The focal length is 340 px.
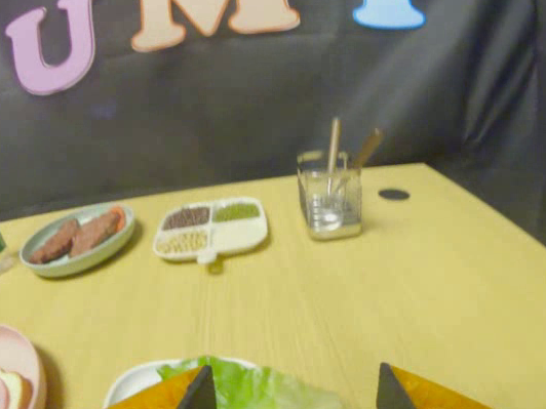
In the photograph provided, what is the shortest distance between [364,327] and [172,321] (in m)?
0.197

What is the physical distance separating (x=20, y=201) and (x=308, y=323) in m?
0.920

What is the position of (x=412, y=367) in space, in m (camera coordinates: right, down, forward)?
(0.111, 0.150, 0.225)

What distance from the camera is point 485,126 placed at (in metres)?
0.685

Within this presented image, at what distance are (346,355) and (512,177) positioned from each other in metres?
0.754

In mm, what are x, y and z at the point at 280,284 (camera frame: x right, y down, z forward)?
(8, 103, 369)

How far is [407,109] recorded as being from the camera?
69.3cm

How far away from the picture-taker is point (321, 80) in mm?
713

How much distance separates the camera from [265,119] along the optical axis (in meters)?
0.751

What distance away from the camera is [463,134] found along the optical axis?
71.2 centimetres

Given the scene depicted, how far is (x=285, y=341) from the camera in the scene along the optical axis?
28.1 cm

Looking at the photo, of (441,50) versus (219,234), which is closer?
(219,234)

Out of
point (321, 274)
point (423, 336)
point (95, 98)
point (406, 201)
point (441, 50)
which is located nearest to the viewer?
point (423, 336)

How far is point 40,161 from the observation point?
0.749 m

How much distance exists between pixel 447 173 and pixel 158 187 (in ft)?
2.366

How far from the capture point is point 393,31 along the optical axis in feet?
2.131

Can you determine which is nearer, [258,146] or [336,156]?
[336,156]

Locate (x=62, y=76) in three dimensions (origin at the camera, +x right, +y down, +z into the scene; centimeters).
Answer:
(-54.2, -38.9, 67.5)

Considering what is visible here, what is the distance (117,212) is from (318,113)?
0.492 m

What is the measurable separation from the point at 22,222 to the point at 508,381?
3.237ft

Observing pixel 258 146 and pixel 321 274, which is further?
pixel 258 146

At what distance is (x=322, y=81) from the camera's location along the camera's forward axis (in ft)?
2.341

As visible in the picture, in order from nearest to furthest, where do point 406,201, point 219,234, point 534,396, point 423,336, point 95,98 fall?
point 534,396
point 423,336
point 219,234
point 406,201
point 95,98
